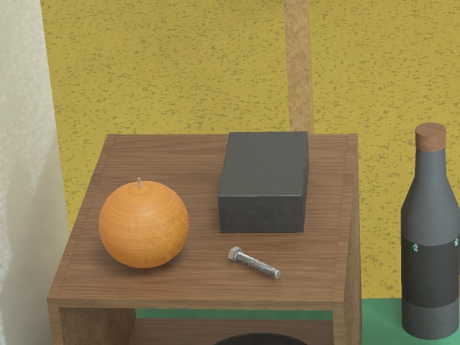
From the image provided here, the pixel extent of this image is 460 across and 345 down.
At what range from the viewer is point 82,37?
4.208 m

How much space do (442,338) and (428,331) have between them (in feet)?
0.057

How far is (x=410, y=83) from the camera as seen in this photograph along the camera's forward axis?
385.4 centimetres

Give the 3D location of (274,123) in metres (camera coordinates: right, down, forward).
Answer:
(0.104, -0.114, 3.717)

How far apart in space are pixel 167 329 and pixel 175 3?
273.9 cm

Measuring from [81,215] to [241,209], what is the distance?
0.513 ft

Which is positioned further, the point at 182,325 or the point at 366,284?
the point at 366,284

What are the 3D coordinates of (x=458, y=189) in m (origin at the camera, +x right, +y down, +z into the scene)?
(0.483, 0.036, 3.403)

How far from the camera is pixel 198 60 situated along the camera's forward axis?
4042 mm

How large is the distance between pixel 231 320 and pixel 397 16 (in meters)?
2.599

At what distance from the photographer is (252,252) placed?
1.401 meters

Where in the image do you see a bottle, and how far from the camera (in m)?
[430,242], 1.609 m

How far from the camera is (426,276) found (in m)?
1.629

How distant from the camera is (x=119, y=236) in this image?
135.2 cm

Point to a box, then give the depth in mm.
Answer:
(264, 182), 1428 mm

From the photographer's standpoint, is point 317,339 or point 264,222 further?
point 317,339

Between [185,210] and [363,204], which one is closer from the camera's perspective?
[185,210]

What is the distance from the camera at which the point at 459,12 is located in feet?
13.778

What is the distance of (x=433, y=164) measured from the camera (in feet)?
5.190
